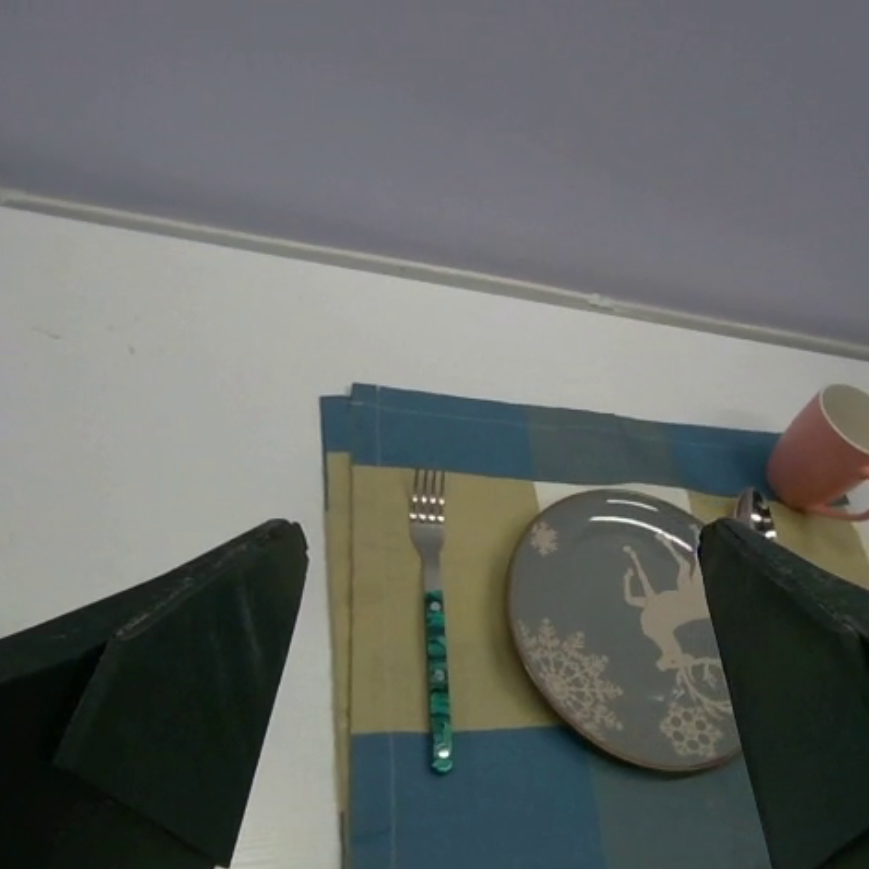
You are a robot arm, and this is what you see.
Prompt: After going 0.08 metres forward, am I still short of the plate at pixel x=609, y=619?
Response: yes

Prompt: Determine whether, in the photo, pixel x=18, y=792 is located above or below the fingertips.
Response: below

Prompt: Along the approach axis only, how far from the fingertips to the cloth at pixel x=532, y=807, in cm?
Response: 2.1 centimetres

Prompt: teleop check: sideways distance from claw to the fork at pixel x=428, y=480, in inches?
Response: left: 2.7 inches

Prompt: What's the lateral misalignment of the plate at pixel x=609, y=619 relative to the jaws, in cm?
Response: right: 6.2 centimetres

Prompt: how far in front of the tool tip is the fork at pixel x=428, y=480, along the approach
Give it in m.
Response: 0.244 metres

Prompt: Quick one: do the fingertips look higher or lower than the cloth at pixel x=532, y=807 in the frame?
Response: higher

